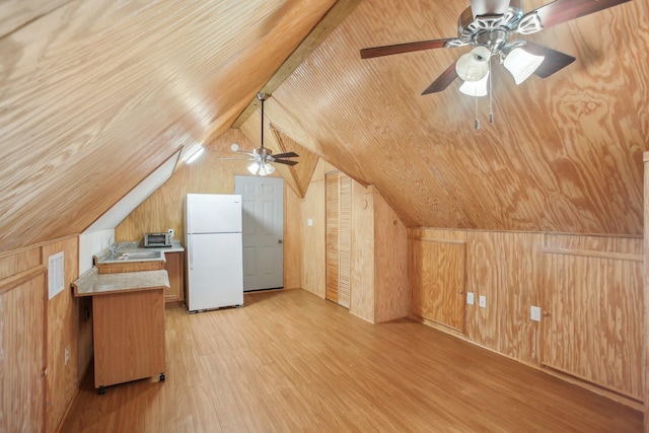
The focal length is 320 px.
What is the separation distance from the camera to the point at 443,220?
383cm

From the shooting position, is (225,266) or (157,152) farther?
(225,266)

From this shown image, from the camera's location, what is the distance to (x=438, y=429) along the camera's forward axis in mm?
2174

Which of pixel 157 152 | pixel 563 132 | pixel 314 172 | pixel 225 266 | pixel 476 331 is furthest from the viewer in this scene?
pixel 314 172

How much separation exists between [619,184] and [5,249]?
3556 mm

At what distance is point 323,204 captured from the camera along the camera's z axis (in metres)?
5.55

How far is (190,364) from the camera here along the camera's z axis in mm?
3129

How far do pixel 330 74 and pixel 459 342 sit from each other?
318 centimetres

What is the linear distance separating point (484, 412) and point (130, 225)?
16.8ft

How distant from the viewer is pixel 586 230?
268cm

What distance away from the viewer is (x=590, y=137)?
6.71ft

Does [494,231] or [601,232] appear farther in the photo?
[494,231]

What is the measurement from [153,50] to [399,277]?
400 cm

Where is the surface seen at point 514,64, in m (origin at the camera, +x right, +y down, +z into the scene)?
(0.91, -0.73, 1.55)

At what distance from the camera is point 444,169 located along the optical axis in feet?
10.1

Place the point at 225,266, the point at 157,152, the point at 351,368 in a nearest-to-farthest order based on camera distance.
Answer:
the point at 157,152
the point at 351,368
the point at 225,266

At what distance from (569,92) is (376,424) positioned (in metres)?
2.44

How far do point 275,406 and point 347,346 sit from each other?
4.13 ft

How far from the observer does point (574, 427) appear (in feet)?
7.16

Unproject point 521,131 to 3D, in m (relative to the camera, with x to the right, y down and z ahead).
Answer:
(1.39, -0.60, 2.27)

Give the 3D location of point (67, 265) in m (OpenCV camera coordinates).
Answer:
(-1.96, 0.37, 2.47)

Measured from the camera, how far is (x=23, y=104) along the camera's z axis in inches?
29.0

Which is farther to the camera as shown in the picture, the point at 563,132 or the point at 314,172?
the point at 314,172
